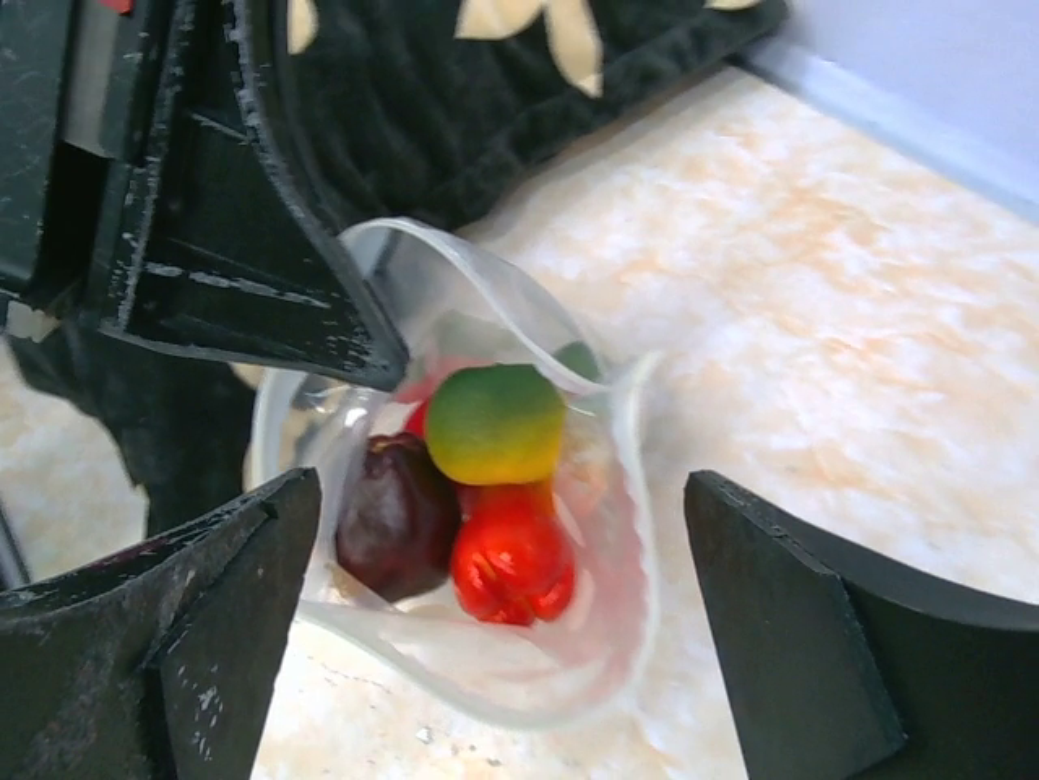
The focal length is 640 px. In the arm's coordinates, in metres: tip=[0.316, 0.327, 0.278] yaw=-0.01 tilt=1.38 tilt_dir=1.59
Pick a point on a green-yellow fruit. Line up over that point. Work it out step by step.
Green-yellow fruit: at (495, 415)
Where the gripper would land: (560, 613)
Offset right in the picture ≈ -0.022 m
Offset up in the picture ≈ 0.079 m
Picture right, in the arm's axes = (cos(yaw), sin(yaw)) = (cos(-0.01), sin(-0.01)) = (1.000, -0.010)
Picture up, in the arm's axes = (-sin(yaw), cos(yaw)) = (0.010, 1.000)
Move = offset right × picture right + offset up × picture up = -0.022 × (1.000, -0.010) + 0.079 × (0.010, 1.000) = (-0.021, 0.079) m
Target = tip + move = (0.316, 0.327) + (-0.021, 0.079) = (0.295, 0.406) m
Length of the move = √((-0.021)² + 0.079²) = 0.082 m
Lined up already (within 0.02 m)? 0.082 ≥ 0.02, so no
